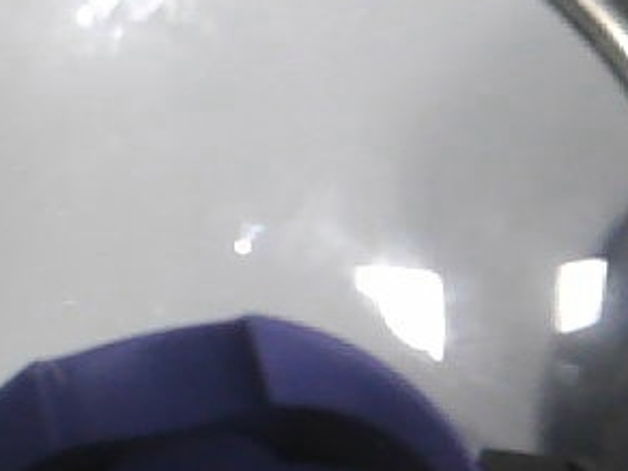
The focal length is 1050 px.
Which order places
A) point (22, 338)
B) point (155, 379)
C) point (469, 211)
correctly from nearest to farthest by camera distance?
point (155, 379)
point (22, 338)
point (469, 211)

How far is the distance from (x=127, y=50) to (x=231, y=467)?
218 millimetres

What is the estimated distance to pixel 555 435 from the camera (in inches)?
11.92

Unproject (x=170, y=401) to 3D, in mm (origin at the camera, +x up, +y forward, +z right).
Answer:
(-14, 88, -12)

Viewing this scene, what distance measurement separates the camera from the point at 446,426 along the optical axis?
0.306 feet

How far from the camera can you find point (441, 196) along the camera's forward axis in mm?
304

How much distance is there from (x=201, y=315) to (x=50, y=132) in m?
0.066

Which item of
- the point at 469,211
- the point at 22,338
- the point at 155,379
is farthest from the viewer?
the point at 469,211

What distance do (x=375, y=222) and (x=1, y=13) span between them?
119 mm

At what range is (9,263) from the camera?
0.284m

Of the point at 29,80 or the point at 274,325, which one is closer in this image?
the point at 274,325

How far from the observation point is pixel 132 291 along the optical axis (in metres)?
0.289

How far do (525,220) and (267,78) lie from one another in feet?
0.273

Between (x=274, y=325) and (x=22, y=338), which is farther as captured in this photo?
(x=22, y=338)

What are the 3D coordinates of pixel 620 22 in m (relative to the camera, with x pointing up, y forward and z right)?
(0.031, 0.164, 0.045)

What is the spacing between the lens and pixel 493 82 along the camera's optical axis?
308 mm

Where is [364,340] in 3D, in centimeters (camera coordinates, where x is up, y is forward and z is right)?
(-3.0, 29.8, 1.4)

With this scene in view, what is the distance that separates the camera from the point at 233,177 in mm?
295

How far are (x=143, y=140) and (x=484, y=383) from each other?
0.118 m

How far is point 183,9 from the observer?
29.5 centimetres

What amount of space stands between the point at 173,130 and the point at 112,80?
2.2cm

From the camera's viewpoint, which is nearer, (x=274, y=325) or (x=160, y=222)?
(x=274, y=325)

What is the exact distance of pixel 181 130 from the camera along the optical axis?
0.293 meters
